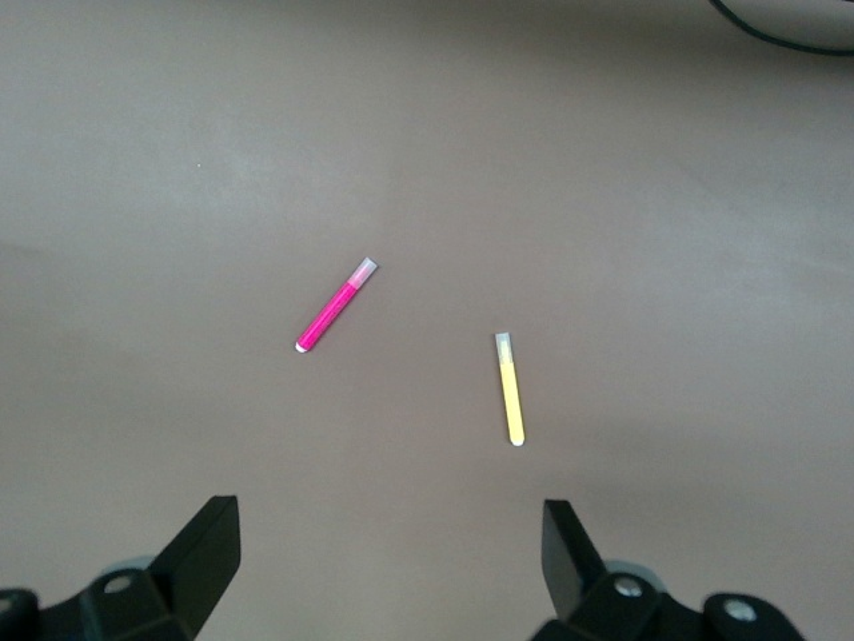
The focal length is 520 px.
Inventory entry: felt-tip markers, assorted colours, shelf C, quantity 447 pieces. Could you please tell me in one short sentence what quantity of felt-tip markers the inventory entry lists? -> The entry lists 447 pieces.
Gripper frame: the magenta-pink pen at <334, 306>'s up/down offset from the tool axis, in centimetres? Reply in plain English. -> You need 2.9 cm up.
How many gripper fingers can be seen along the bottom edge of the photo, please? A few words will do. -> Two gripper fingers
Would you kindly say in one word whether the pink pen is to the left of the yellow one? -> Yes
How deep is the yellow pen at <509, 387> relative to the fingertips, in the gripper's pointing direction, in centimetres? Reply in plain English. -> Around 42.8 cm forward.
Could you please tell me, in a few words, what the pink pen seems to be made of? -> Plastic
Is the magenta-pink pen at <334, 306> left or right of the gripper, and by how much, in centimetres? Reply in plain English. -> That's 9.4 cm to the left.
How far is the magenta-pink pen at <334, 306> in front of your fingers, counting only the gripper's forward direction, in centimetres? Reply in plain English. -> About 43.1 cm.
